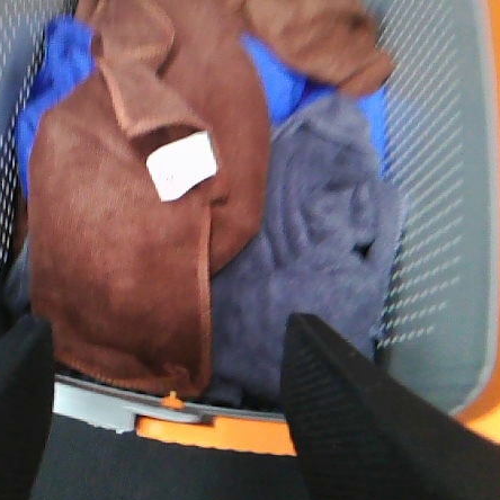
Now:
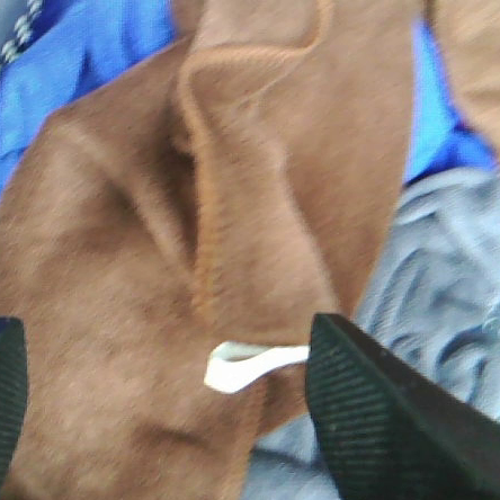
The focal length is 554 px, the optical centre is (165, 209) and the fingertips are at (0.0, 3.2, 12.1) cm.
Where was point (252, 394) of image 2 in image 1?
[201, 211]
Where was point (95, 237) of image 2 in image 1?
[83, 162]
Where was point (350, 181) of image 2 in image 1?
[233, 113]
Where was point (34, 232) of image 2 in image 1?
[49, 169]
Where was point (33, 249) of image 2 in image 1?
[50, 177]
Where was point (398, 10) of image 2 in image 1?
[225, 30]
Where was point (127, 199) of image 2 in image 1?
[96, 139]
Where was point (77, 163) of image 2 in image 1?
[62, 130]
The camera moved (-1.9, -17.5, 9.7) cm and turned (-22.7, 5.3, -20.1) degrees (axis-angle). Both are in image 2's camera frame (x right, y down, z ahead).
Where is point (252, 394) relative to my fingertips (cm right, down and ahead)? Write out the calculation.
Match in image 1: (201, 211)
Lens distortion: small
With the camera's turn undone = (201, 211) rotated by (22.7, -5.3, 20.1) degrees = (188, -11)
Shift in y = -11 - 394 = -405 px
Pixels from centre = -11 - 209 = -220 px
Depth = (focal length × move down - pixels from centre × move ahead) / shift = (554 × (-17.5) - (-220) × 9.7) / (-405) = (-9695 - (-2134)) / (-405) = -7561 / (-405) = 18.7 cm
Right of the camera = (x - centre x) × depth / focal length = (252 - 165) × 18.7 / 554 = 2.9 cm
Down from the camera = (y - centre y) × depth / focal length = (394 - 209) × 18.7 / 554 = 6.2 cm
Offset = (right, down, depth) - fingertips = (2.9, 6.2, 18.7) - (0.0, 3.2, 12.1) = (2.9, 3.0, 6.6) cm
If I closed now, would that point be between the fingertips? no
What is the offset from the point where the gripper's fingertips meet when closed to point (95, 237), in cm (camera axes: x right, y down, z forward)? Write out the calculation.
Match in image 1: (83, 162)
Lens distortion: small
With the camera's turn undone = (83, 162) rotated by (22.7, -5.3, 20.1) degrees = (82, -120)
Shift in y = -120 - 237 = -357 px
Pixels from centre = -120 - 209 = -329 px
Depth = (focal length × move down - pixels from centre × move ahead) / shift = (554 × (-17.5) - (-329) × 9.7) / (-357) = (-9695 - (-3191.3)) / (-357) = -6503.7 / (-357) = 18.2 cm
Right of the camera = (x - centre x) × depth / focal length = (95 - 165) × 18.2 / 554 = -2.3 cm
Down from the camera = (y - centre y) × depth / focal length = (237 - 209) × 18.2 / 554 = 0.9 cm
Offset = (right, down, depth) - fingertips = (-2.3, 0.9, 18.2) - (0.0, 3.2, 12.1) = (-2.3, -2.3, 6.1) cm
If I closed now, would that point be between the fingertips? no
